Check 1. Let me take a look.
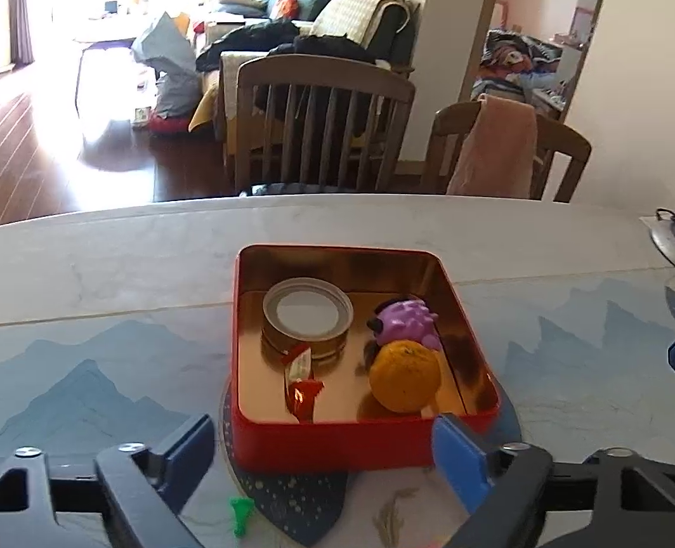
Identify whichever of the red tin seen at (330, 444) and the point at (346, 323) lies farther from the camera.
the point at (346, 323)
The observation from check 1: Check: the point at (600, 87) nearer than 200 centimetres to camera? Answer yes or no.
yes
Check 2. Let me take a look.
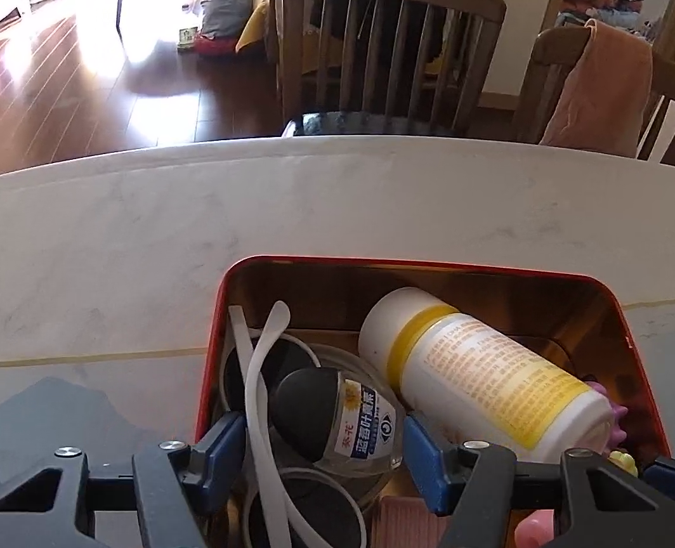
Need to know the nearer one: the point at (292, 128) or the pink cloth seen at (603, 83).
the pink cloth seen at (603, 83)
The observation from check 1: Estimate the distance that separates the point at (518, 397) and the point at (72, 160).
244 centimetres
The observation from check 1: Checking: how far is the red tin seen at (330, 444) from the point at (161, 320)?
20 centimetres
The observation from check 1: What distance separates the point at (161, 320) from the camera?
40 centimetres
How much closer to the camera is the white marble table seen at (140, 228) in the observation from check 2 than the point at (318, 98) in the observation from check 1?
93 centimetres
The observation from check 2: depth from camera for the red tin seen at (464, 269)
20 centimetres
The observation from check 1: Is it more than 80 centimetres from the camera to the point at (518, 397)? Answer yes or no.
no
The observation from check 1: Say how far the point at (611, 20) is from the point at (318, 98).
82 centimetres
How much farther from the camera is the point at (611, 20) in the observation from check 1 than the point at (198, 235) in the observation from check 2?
66 centimetres
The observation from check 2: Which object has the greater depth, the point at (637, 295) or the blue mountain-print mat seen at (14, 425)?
the point at (637, 295)
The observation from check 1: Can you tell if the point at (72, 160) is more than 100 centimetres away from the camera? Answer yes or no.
yes
